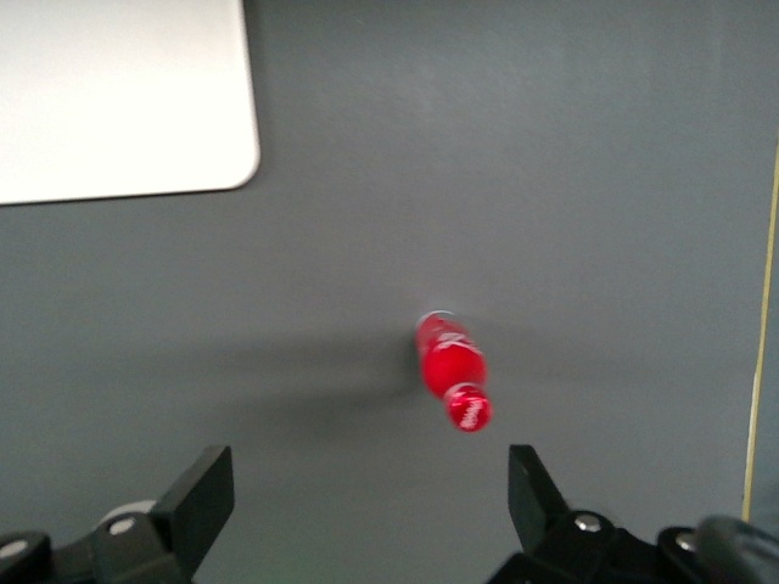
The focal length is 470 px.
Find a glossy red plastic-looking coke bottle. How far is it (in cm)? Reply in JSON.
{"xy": [453, 364], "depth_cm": 35.0}
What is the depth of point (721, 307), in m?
0.49
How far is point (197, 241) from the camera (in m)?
0.46
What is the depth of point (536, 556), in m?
0.09
